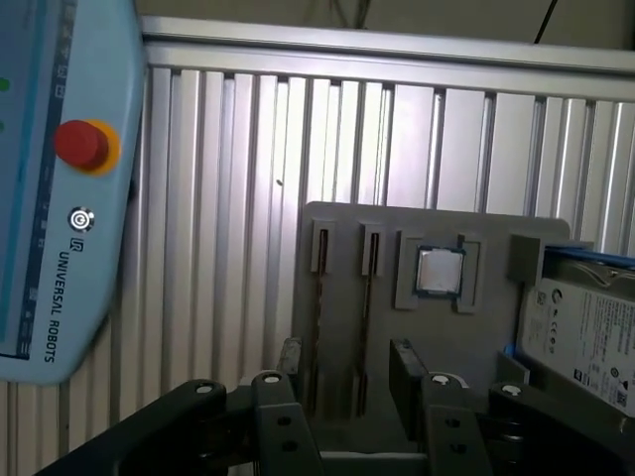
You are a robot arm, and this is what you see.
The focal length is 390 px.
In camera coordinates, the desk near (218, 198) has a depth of 0.298 metres.
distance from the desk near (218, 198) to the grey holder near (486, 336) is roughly 0.232 metres
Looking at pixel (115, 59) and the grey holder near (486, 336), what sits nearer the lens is pixel (115, 59).
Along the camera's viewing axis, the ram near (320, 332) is 0.300 metres out.
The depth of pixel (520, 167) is 0.301 metres.
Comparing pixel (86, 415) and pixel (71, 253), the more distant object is pixel (86, 415).
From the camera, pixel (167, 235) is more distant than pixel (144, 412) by 0.205 metres.
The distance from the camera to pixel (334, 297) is 0.297 metres.
